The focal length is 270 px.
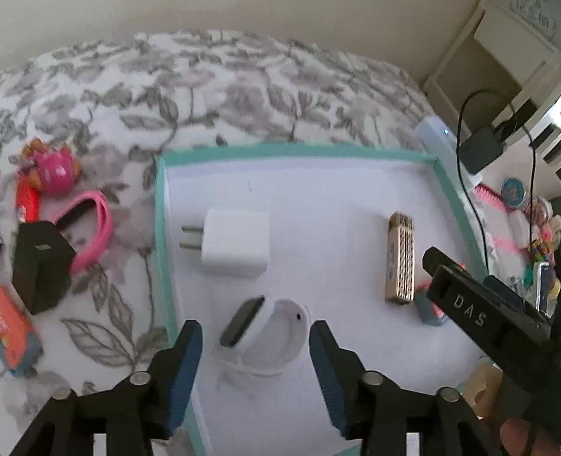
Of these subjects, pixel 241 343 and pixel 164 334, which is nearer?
pixel 241 343

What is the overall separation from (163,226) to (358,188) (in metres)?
0.17

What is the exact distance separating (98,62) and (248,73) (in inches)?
8.14

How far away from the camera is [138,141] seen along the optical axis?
8.29 inches

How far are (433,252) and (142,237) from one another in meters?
0.21

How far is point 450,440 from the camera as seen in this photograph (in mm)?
44

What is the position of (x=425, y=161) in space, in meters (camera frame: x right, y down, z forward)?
(0.164, -0.078, 0.271)

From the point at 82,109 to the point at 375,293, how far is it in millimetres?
336

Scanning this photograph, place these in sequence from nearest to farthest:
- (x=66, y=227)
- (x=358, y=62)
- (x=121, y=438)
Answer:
(x=121, y=438) → (x=66, y=227) → (x=358, y=62)

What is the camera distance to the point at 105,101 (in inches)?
8.76

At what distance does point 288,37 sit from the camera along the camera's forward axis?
37.0 cm

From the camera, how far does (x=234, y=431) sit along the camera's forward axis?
13.5 cm

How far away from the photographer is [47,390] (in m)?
0.11

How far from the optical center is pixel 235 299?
174mm

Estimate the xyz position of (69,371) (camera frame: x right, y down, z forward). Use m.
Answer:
(-0.141, 0.093, 0.122)

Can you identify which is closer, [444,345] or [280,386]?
[280,386]

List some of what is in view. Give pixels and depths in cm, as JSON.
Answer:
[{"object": "patterned stick", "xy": [401, 264], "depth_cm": 20.5}, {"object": "floral bed", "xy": [211, 82], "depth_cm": 26.7}, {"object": "white charger", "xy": [235, 244], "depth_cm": 16.4}, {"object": "tray", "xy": [162, 237], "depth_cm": 15.5}]

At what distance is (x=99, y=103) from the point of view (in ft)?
0.72
